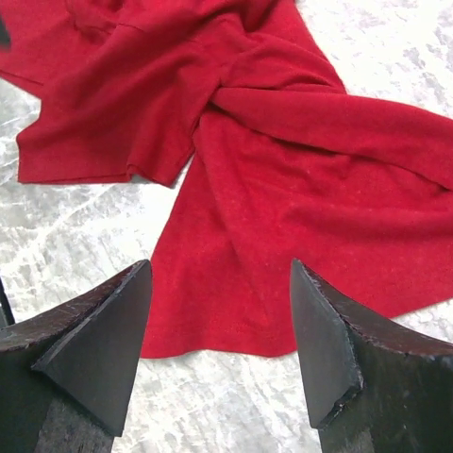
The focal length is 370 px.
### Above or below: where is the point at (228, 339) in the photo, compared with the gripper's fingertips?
Below.

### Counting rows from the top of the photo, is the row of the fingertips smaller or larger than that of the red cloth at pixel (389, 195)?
Larger.

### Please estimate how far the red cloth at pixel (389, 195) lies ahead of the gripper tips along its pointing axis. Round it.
12 cm.

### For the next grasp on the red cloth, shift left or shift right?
Right.

